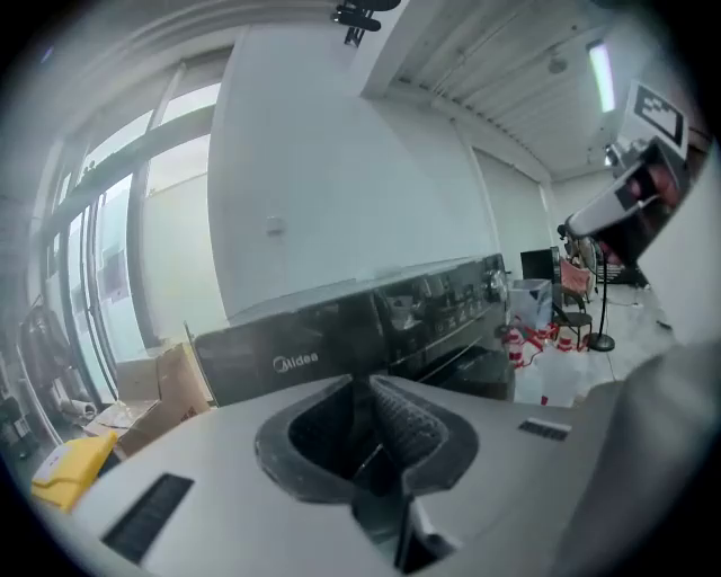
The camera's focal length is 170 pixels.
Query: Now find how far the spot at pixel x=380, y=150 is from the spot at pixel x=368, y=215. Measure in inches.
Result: 22.9 in
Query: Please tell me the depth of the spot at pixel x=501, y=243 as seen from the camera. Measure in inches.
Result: 66.7 in
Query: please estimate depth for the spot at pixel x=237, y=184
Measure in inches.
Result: 31.2 in
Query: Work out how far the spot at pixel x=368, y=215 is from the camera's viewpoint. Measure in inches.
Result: 42.0 in
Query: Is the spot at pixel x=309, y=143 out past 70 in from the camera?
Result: No
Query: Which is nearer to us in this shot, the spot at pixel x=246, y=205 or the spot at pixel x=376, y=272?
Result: The spot at pixel x=376, y=272
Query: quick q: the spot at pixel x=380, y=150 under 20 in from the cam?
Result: No
